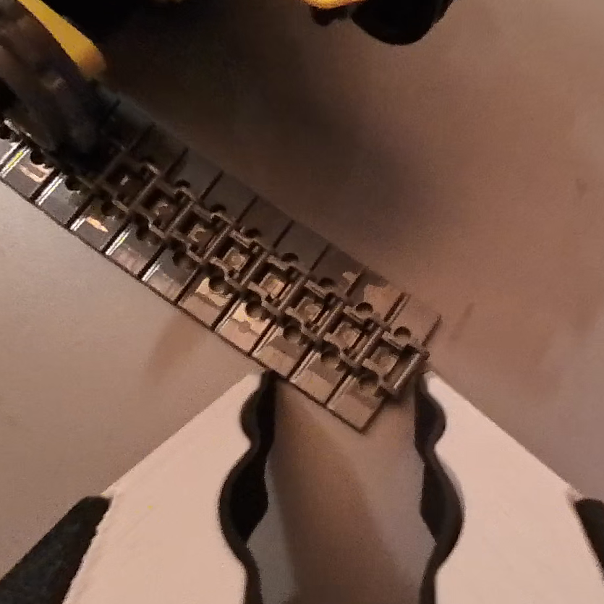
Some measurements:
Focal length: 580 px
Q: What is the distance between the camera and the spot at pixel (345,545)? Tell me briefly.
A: Depth: 139 mm.
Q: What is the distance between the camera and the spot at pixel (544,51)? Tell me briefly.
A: Depth: 183 mm.
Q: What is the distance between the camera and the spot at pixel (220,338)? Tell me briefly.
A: Depth: 161 mm.
